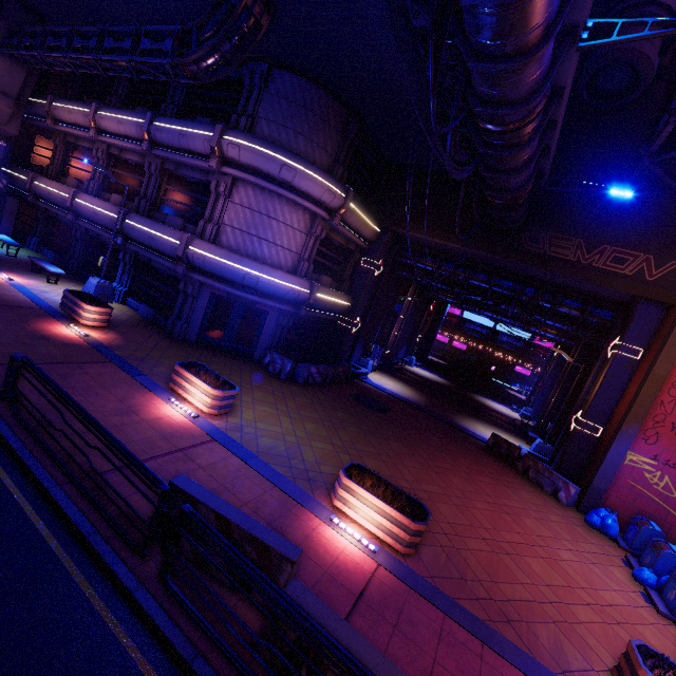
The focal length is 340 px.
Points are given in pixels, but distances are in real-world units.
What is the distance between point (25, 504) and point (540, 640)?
9.57m

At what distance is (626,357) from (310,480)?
15.1 m

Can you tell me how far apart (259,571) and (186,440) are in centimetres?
510

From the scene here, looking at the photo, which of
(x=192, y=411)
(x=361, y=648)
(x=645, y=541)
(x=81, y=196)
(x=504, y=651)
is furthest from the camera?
(x=81, y=196)

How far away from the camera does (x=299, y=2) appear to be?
1056 cm

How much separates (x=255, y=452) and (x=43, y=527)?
4487mm

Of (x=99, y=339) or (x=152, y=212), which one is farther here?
(x=152, y=212)

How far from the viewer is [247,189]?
578 inches

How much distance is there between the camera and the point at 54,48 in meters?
15.8

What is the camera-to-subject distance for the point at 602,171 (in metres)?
15.7

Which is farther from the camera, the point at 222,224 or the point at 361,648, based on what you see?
the point at 222,224

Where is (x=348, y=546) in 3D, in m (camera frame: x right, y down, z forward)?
(0.21, 4.33, 7.02)

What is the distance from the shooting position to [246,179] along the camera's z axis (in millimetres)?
14086

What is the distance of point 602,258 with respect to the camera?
15305 millimetres

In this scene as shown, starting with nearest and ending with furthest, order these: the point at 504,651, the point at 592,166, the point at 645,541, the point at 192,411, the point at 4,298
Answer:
the point at 504,651 < the point at 192,411 < the point at 645,541 < the point at 4,298 < the point at 592,166

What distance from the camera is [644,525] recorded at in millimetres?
11828

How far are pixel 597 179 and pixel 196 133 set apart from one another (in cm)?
1820

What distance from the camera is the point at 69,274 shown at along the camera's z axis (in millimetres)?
19766

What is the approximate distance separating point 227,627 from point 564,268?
59.0 ft

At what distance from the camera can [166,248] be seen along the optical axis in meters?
15.2

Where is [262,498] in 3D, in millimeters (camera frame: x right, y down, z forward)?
(-1671, 3540, 7477)

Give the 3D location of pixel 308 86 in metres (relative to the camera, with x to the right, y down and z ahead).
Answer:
(-1.21, -10.50, 14.09)

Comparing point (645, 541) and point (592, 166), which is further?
point (592, 166)
